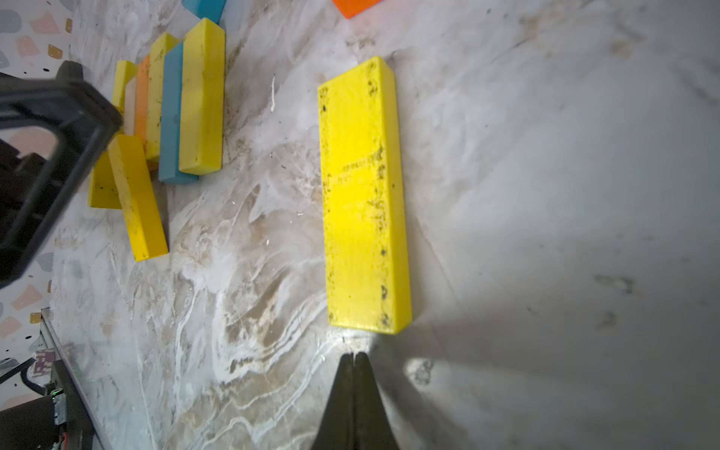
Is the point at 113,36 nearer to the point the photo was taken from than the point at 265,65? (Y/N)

N

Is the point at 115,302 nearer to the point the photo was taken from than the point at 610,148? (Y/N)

N

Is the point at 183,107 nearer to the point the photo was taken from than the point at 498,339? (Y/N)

N

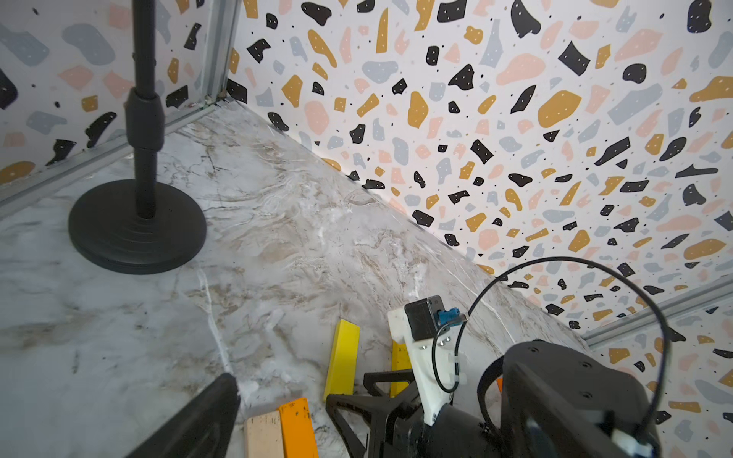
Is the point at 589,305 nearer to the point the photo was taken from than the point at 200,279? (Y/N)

N

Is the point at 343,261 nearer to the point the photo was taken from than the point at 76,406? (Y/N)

N

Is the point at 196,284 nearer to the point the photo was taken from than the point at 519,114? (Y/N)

Y

